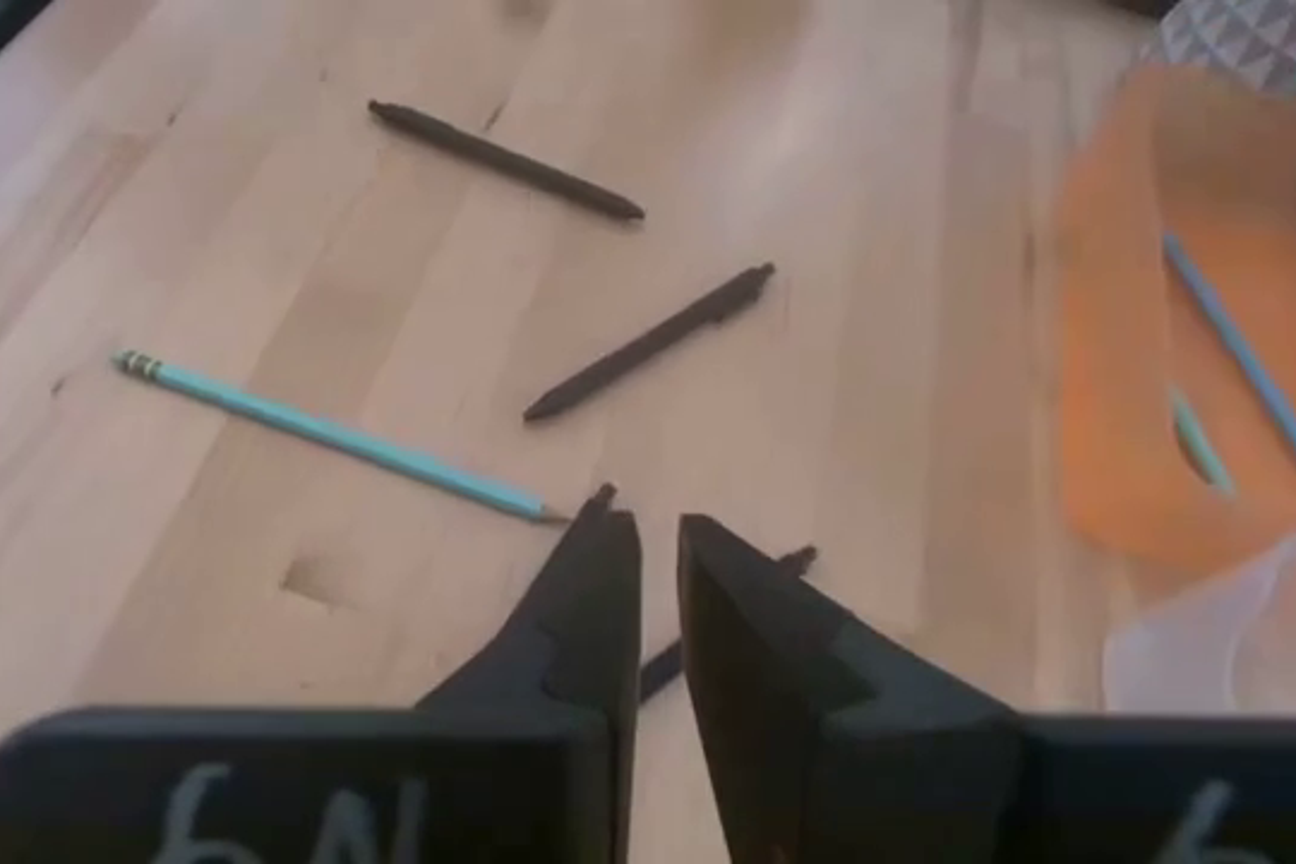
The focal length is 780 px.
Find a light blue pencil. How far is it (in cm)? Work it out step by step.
Location: (277, 416)
Edge pixels: (117, 356), (566, 520)
Apparent span = sqrt((566 - 117)**2 + (520 - 356)**2) = 478 px
True span ~ 18.6 cm
Distance = focal length * true span / apparent span = 780 * 18.6 / 478 = 30.4 cm
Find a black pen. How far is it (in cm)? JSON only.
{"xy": [730, 298], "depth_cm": 36.1}
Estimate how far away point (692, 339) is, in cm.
35.2
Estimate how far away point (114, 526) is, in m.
0.27
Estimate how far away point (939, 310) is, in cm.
38.5
